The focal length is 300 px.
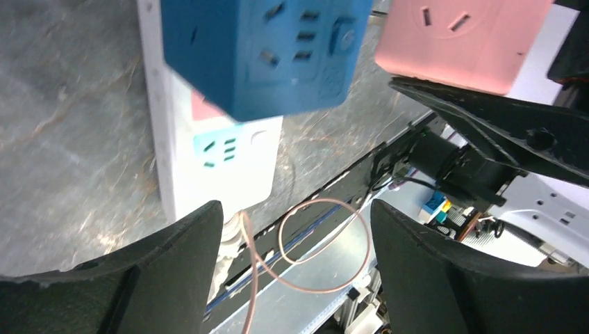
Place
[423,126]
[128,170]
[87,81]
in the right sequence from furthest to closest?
[423,126]
[128,170]
[87,81]

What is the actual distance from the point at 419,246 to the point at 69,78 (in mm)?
164

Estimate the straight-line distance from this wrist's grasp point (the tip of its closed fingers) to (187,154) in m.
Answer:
0.069

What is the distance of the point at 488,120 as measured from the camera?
0.130 m

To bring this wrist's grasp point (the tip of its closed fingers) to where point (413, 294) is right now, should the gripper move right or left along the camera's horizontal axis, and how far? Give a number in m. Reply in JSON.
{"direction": "right", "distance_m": 0.037}

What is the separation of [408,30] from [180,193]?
0.149 metres

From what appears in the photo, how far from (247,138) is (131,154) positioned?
0.070 metres

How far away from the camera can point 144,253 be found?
0.081 meters

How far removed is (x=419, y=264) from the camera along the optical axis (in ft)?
0.287

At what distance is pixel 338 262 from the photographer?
0.574 meters

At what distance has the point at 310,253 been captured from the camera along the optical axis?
454 millimetres

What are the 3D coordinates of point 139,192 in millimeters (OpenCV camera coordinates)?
(-105, 16, 197)

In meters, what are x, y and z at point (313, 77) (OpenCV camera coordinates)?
(0.005, -0.034, 0.113)

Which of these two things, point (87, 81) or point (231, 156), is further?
point (231, 156)

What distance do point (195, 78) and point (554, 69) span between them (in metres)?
0.186

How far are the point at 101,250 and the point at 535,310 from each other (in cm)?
23.3

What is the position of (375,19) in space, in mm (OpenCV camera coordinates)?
(67, -130, 261)

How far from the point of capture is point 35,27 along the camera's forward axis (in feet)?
0.397

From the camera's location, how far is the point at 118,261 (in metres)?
0.075

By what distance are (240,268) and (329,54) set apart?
29.1 centimetres

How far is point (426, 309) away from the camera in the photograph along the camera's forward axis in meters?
0.083

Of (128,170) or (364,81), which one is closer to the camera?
(128,170)

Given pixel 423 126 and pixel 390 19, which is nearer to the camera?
pixel 390 19

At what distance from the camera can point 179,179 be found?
0.173 meters

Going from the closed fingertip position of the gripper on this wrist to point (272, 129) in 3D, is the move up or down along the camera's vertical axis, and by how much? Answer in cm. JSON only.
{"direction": "up", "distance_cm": 4.4}

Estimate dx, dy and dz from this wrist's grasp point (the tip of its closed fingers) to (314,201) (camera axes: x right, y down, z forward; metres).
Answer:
(0.020, 0.022, 0.216)

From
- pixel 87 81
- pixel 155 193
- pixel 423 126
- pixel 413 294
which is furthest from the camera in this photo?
pixel 423 126
